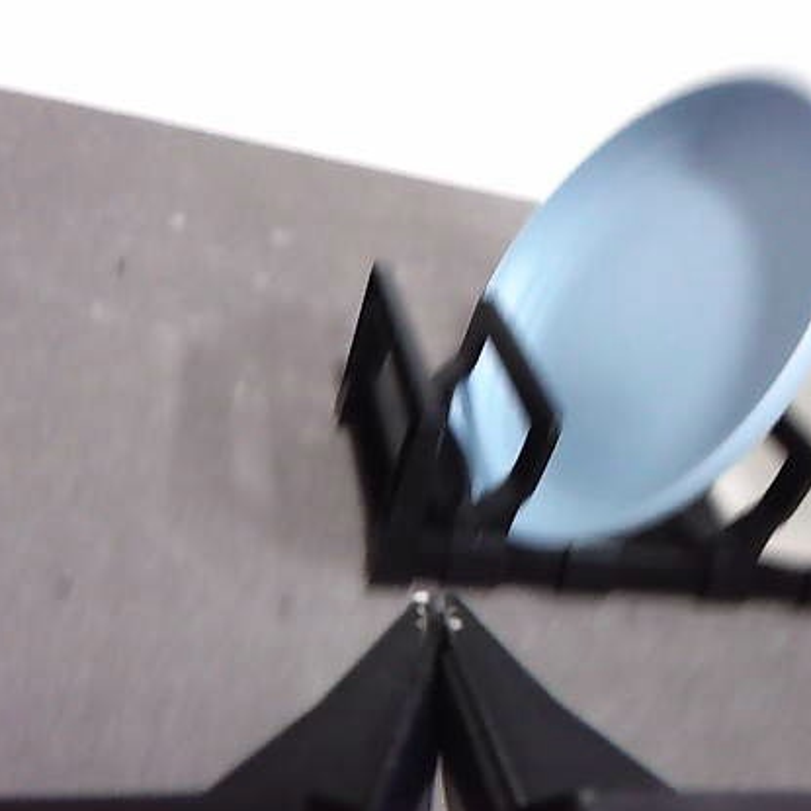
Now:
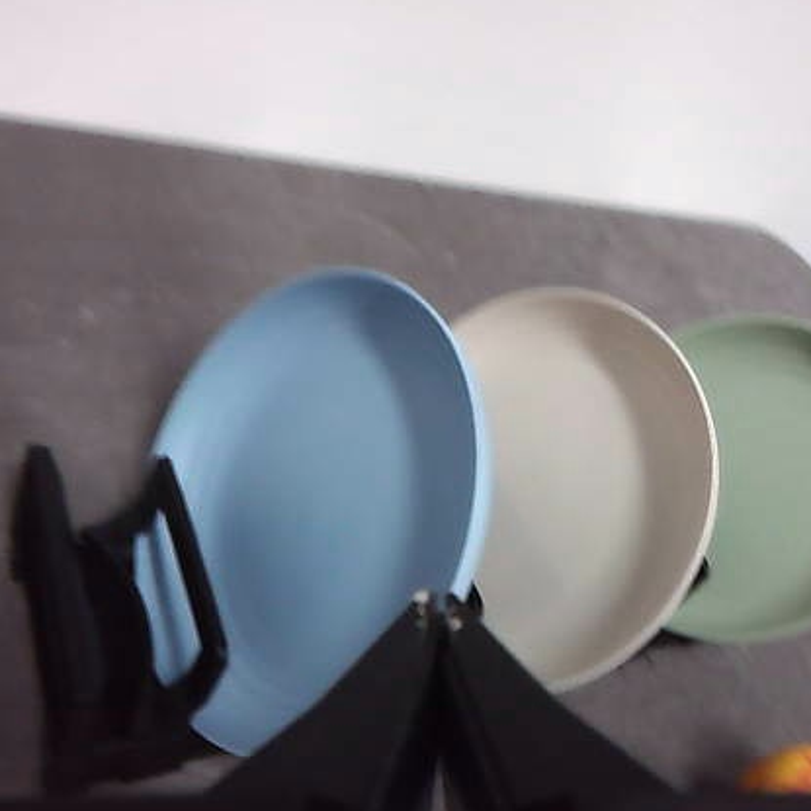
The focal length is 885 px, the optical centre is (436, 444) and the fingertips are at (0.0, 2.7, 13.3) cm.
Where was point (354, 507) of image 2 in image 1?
[676, 350]
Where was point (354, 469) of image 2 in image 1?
[683, 304]
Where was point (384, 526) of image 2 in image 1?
[710, 370]
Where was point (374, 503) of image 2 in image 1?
[700, 345]
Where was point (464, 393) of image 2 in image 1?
out of view
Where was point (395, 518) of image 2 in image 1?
[725, 360]
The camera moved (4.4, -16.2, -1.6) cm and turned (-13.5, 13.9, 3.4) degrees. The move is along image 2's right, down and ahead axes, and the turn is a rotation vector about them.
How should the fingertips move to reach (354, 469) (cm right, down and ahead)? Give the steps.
Match in image 1: (683, 304)
Lens distortion: small
Corrected for the turn = (683, 304) rotated by (13.5, -13.9, -3.4) degrees = (455, 78)
Disparity in y = 78 - 469 = -391 px
Pixels from centre = 78 - 444 = -366 px
Depth = (focal length * move down - pixels from centre * move ahead) / disparity = (885 * (-16.2) - (-366) * (-1.6)) / (-391) = (-14337 - 585.6) / (-391) = -14922.6 / (-391) = 38.2 cm
Right of the camera = (x - centre x) * depth / focal length = (354 - 436) * 38.2 / 885 = -3.5 cm
Down from the camera = (y - centre y) * depth / focal length = (469 - 444) * 38.2 / 885 = 1.1 cm
Offset = (right, down, depth) - fingertips = (-3.5, 1.1, 38.2) - (0.0, 2.7, 13.3) = (-3.5, -1.6, 24.9) cm
If I closed now, would that point be between the fingertips? no
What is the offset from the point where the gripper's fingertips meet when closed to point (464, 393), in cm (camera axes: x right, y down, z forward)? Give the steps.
Match in image 1: out of view, so can't triangulate
Depth by eye ~ 33.6 cm
Right of the camera = (x - centre x) * depth / focal length = (464 - 436) * 33.6 / 885 = 1.1 cm
Down from the camera = (y - centre y) * depth / focal length = (393 - 444) * 33.6 / 885 = -1.9 cm
Offset = (right, down, depth) - fingertips = (1.1, -1.9, 33.6) - (0.0, 2.7, 13.3) = (1.1, -4.6, 20.3) cm
If I closed now, would that point be between the fingertips? no
